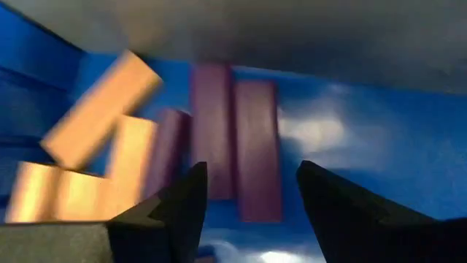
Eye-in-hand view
Projected onto the approach axis, the distance from the fingertips to the purple block located at (258,180) comes to 1.6 centimeters.
Laterally, the purple block located at (258,180) lies away from the gripper tips by 0.3 centimeters to the right.
To point straight at the purple block located at (258,180), the robot's hand shifts in its camera picture down.
